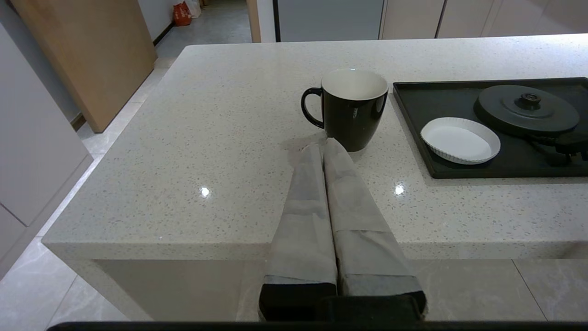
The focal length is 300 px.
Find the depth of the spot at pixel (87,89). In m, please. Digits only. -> 1.94
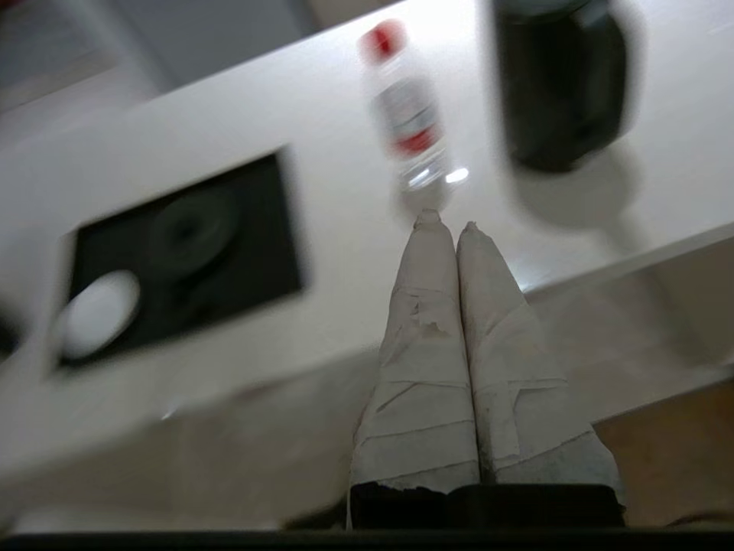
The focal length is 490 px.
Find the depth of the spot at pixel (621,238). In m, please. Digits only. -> 0.52
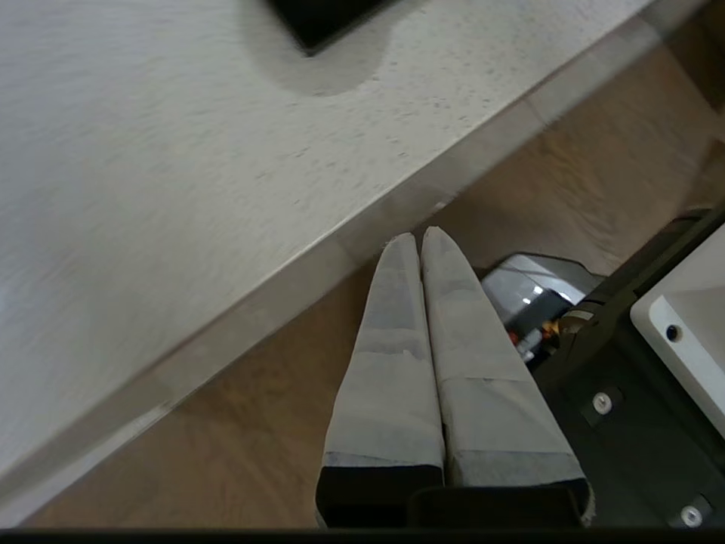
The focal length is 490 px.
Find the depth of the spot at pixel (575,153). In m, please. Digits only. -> 1.18
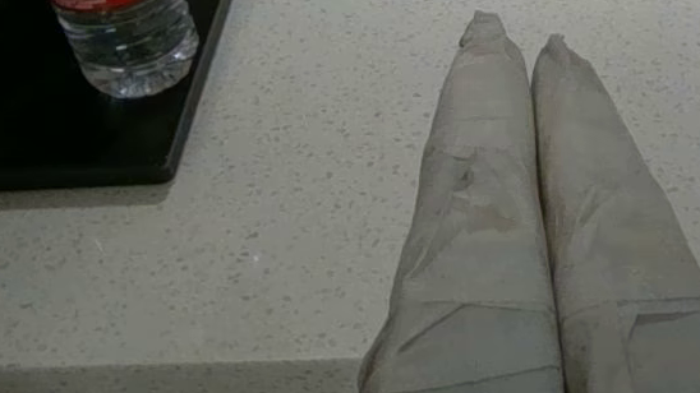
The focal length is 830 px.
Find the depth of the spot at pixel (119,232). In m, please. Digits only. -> 0.39
